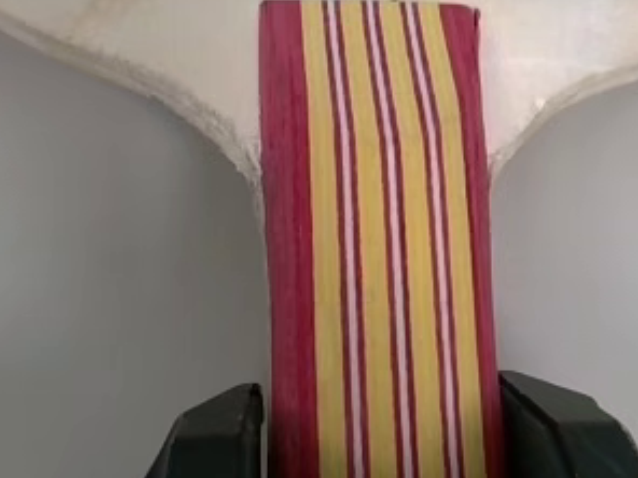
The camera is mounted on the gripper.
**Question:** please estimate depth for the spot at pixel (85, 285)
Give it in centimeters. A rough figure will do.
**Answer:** 12 centimeters

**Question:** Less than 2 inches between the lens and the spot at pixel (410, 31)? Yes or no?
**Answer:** no

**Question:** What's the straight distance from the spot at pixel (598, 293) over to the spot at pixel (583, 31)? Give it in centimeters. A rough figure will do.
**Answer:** 4 centimeters

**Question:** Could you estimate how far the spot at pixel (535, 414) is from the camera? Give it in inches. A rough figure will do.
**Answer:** 3 inches

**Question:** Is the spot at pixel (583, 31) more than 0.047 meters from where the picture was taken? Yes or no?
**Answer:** yes

